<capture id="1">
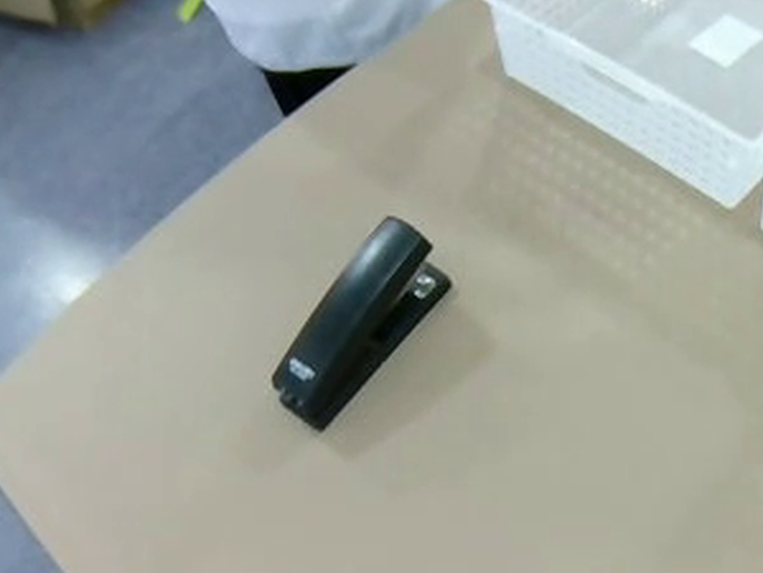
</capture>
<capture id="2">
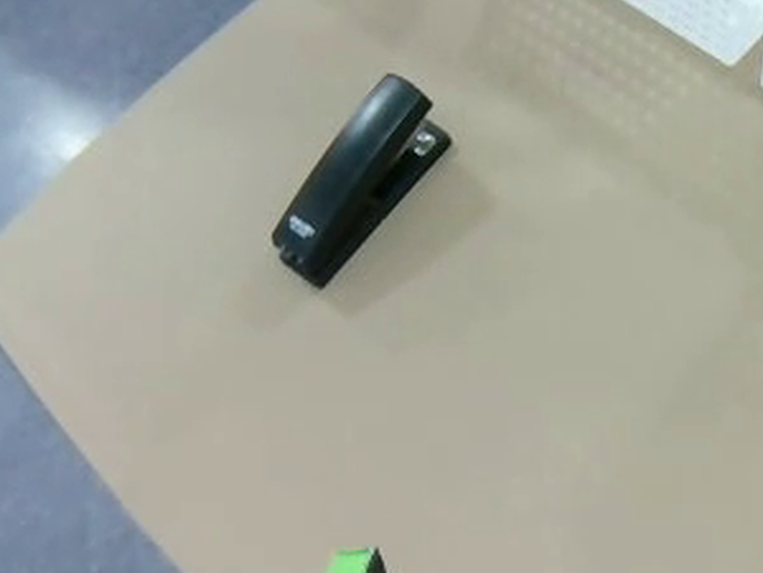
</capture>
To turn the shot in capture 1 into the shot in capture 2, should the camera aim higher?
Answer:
no
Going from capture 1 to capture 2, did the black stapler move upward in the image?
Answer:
yes
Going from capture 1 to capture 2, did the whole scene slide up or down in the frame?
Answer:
up
